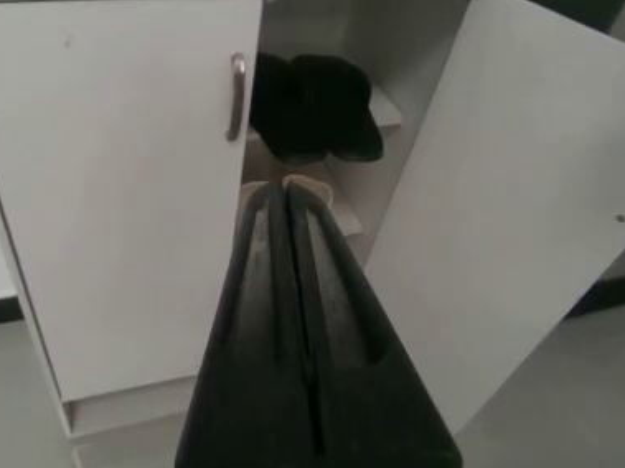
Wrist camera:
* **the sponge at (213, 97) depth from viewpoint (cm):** Sponge not visible
